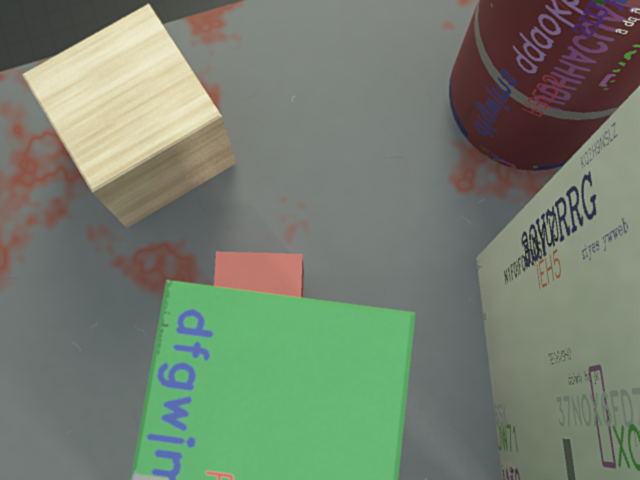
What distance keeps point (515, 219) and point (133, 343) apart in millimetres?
152

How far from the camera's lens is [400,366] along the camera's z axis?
128 millimetres

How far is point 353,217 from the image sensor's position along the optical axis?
31.6 centimetres

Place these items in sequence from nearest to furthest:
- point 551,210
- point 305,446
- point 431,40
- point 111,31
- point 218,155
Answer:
point 305,446 < point 551,210 < point 111,31 < point 218,155 < point 431,40

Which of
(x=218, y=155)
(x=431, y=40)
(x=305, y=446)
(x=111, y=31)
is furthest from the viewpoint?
(x=431, y=40)

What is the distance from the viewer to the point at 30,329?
0.305m

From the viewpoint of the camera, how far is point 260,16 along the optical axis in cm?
33.6

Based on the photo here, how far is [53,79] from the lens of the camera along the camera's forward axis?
27.4cm

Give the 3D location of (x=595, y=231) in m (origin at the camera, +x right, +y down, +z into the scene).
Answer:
(0.064, -0.002, 0.182)

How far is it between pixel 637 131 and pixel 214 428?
100mm

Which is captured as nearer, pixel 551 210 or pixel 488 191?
pixel 551 210

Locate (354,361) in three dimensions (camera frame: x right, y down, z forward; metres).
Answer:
(0.006, 0.020, 0.128)

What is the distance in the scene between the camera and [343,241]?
1.029 feet

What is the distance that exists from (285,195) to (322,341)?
0.193m

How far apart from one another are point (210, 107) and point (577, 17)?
0.125 meters

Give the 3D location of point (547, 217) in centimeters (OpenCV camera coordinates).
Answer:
(6.3, -0.6, 21.7)

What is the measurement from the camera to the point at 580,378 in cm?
19.9

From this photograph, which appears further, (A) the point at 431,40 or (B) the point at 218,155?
(A) the point at 431,40

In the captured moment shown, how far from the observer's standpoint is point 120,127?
0.270m

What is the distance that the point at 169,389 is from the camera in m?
0.127

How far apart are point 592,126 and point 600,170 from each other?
0.101 m

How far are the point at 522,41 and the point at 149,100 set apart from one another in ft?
0.414
